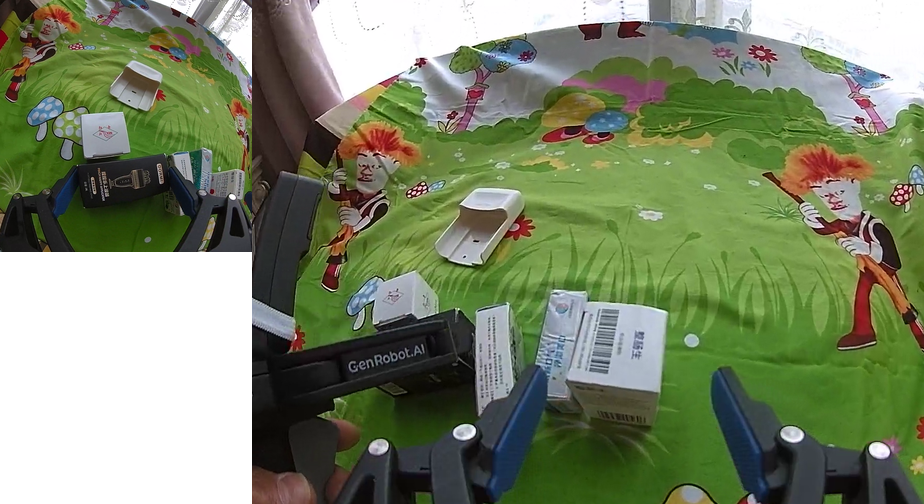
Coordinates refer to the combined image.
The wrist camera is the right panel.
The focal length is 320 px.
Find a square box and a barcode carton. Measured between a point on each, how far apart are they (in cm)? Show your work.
Square box: at (405, 301), depth ≈ 18.7 cm
Barcode carton: at (620, 358), depth ≈ 12.9 cm
Difference across the image ≈ 15.8 cm
Depth difference = 18.7 - 12.9 = 5.8 cm
Total distance = sqrt(difference across the image^2 + depth difference^2) = sqrt(15.8^2 + 5.8^2) = 16.8 cm
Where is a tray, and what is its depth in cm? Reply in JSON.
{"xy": [480, 226], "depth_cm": 27.6}
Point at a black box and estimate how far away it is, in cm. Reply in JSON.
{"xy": [464, 331], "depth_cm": 18.3}
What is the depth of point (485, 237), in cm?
27.4
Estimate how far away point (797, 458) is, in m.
0.062
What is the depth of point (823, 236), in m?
0.261
